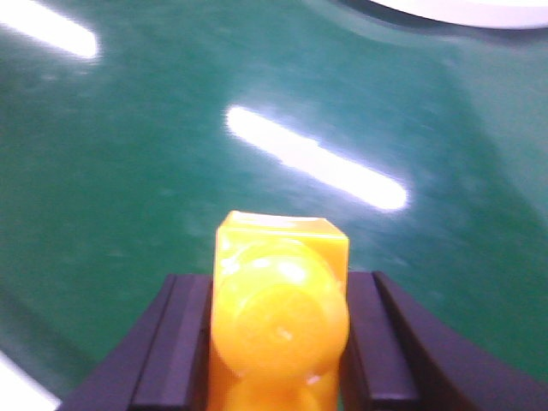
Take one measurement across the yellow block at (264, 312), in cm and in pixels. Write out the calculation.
Actual span ≈ 3.0 cm
Opposite edges: (211, 310), (348, 316)
Span in pixels = √((348 − 211)² + (316 − 310)²) = 137 px
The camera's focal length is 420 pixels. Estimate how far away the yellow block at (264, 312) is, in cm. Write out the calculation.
Depth = focal length × actual span ÷ span in pixels = 420 × 3.0 ÷ 137 = 9.2 cm
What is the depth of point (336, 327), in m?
0.090
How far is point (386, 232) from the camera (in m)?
0.370
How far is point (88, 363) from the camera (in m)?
0.297
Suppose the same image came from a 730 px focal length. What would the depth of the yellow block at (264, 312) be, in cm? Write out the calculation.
Depth = focal length × actual span ÷ span in pixels = 730 × 3.0 ÷ 137 = 16.0 cm
